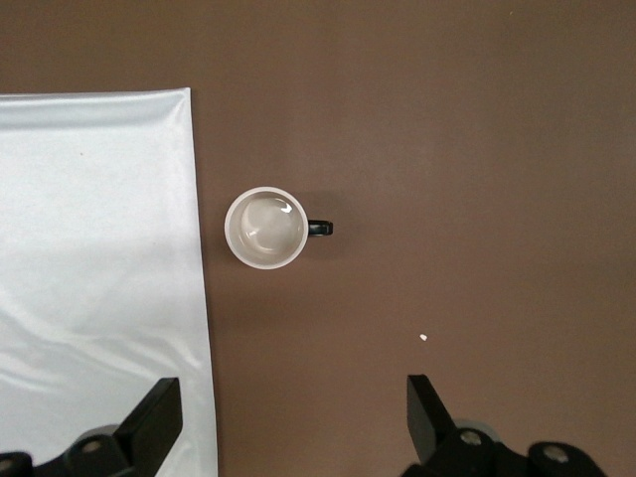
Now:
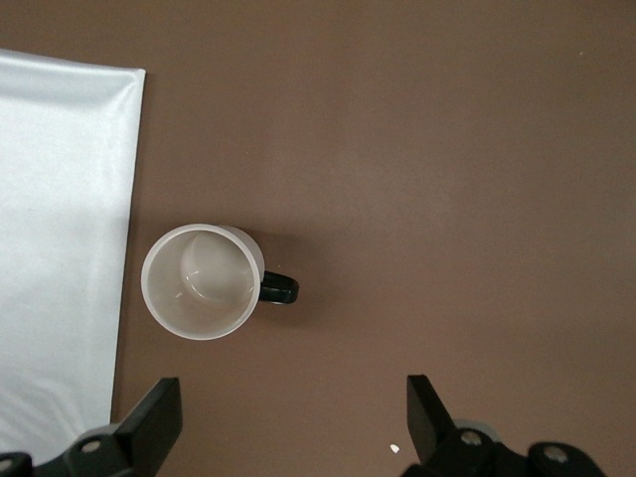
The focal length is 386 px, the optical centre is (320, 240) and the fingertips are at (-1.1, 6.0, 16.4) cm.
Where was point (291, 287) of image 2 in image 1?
[327, 223]
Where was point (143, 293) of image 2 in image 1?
[228, 242]
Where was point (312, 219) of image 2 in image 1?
[332, 175]
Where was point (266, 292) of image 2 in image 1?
[311, 229]
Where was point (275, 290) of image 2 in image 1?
[317, 226]
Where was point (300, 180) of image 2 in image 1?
[318, 148]
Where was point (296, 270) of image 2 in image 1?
[327, 215]
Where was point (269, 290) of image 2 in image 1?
[313, 227]
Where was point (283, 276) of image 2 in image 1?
[319, 220]
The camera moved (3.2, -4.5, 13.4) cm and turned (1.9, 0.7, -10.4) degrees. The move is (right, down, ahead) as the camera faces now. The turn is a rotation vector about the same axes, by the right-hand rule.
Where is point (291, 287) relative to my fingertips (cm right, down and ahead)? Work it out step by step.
Match in image 1: (327, 223)
Lens distortion: small
Corrected for the turn = (327, 223) rotated by (-1.9, -0.7, 10.4) degrees = (324, 237)
Disparity in y = 237 - 287 = -50 px
Pixels from centre = 237 - 240 = -3 px
Depth = (focal length * move down - pixels from centre * move ahead) / disparity = (386 * (-4.5) - (-3) * 13.4) / (-50) = (-1737 - (-40.2)) / (-50) = -1696.8 / (-50) = 33.9 cm
Right of the camera = (x - centre x) * depth / focal length = (291 - 320) * 33.9 / 386 = -2.5 cm
Down from the camera = (y - centre y) * depth / focal length = (287 - 240) * 33.9 / 386 = 4.1 cm
From the fingertips = (right, down, depth) - fingertips = (-2.5, 4.1, 33.9) - (-1.1, 6.0, 16.4) = (-1.4, -1.9, 17.5) cm
Between the fingers? no
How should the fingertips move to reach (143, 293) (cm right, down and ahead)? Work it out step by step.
Match in image 1: (228, 242)
Lens distortion: small
Corrected for the turn = (228, 242) rotated by (-1.9, -0.7, 10.4) degrees = (223, 238)
Disparity in x = 223 - 143 = 80 px
Pixels from centre = 223 - 320 = -97 px
Depth = (focal length * move right - pixels from centre * move ahead) / disparity = (386 * 3.2 - (-97) * 13.4) / 80 = (1235.2 - (-1299.8)) / 80 = 2535 / 80 = 31.7 cm
Right of the camera ≈ -14.7 cm
Down from the camera ≈ 4.5 cm
From the fingertips = (right, down, depth) - fingertips = (-14.7, 4.5, 31.7) - (-1.1, 6.0, 16.4) = (-13.6, -1.5, 15.3) cm
Between the fingers? no
